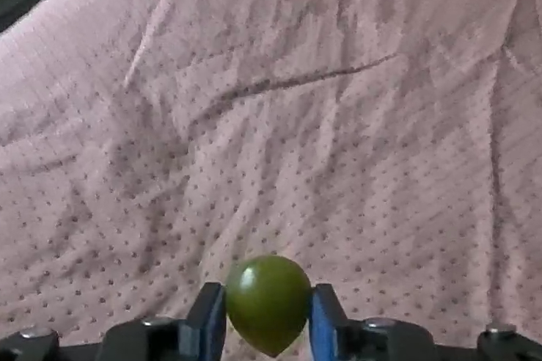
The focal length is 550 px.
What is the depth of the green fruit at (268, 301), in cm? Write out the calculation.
Real size ≈ 2.8 cm
Endpoints: (268, 256), (268, 354)
Size in the image = 354 − 256 = 98 px
Distance = focal length × real size / size in the image = 550 × 2.8 / 98 = 15.7 cm
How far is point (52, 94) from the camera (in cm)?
28.9
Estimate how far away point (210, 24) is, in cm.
34.4
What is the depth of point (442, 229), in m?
0.238
